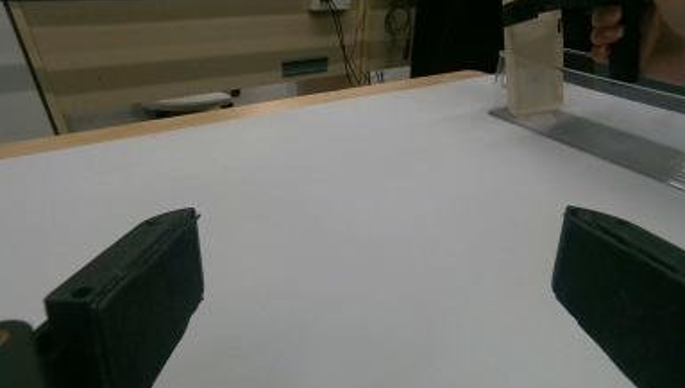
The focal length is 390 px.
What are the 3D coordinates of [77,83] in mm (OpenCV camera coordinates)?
(-844, -353, 1217)

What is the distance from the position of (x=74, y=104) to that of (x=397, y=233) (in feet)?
4.49

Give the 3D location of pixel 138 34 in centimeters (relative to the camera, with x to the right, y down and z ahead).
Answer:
(-65.7, -51.2, 123.7)

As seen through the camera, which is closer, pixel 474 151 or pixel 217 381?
pixel 217 381

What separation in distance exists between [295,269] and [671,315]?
189 millimetres

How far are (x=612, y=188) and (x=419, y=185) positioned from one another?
0.17 m

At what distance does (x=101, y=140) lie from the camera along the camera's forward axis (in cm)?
40.0

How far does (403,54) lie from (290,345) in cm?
181.7

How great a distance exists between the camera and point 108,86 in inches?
49.81

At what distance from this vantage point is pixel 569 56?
0.46 meters

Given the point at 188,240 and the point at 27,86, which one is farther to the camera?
the point at 27,86

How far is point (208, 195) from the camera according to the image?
0.30 metres

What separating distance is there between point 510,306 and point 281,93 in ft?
5.57

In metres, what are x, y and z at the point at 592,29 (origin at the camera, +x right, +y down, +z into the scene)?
(0.253, -0.166, 0.396)

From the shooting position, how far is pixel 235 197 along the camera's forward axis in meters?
0.30

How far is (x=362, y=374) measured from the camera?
17.5cm

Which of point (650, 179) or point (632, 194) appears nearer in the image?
point (632, 194)

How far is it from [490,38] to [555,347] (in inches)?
55.98

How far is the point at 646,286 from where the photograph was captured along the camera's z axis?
6.9 cm

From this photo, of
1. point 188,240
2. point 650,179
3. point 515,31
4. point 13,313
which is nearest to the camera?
point 188,240

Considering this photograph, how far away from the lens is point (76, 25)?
1140 mm

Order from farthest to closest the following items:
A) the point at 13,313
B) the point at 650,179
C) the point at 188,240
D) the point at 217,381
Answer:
1. the point at 650,179
2. the point at 13,313
3. the point at 217,381
4. the point at 188,240

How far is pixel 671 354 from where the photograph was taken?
66 mm
